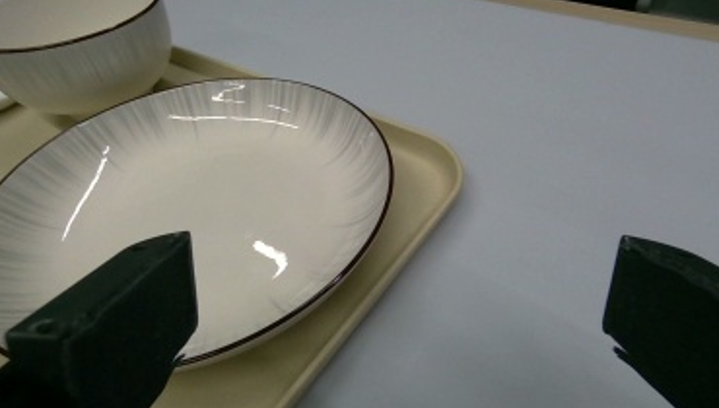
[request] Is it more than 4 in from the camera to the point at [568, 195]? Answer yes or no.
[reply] yes
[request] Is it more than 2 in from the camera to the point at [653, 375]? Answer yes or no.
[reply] yes
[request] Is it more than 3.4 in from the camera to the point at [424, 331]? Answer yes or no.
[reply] yes
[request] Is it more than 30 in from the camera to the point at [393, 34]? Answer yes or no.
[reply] no
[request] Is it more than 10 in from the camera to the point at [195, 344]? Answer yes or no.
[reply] no
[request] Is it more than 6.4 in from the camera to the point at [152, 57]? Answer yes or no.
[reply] yes
